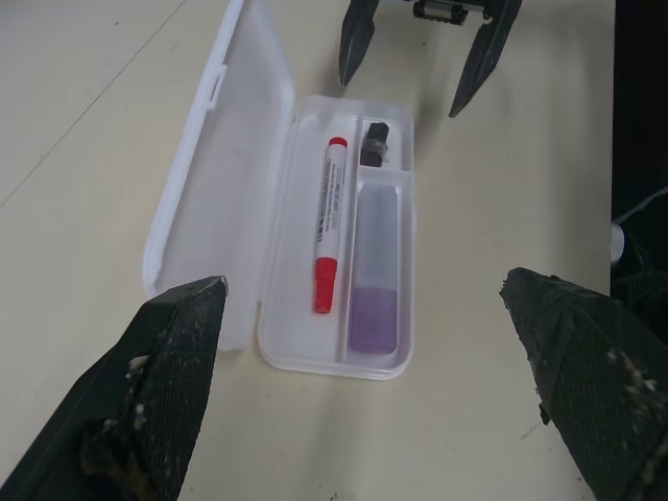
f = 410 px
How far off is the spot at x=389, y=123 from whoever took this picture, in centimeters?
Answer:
31.2 cm.
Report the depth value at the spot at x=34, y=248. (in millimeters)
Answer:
I'd estimate 249 mm.
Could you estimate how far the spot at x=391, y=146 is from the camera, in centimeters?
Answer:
Depth: 30.2 cm.
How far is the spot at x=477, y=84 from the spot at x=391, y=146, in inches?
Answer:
It comes to 3.2 in.
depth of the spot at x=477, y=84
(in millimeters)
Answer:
233 mm.
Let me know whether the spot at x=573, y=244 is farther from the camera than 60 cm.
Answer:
Nope
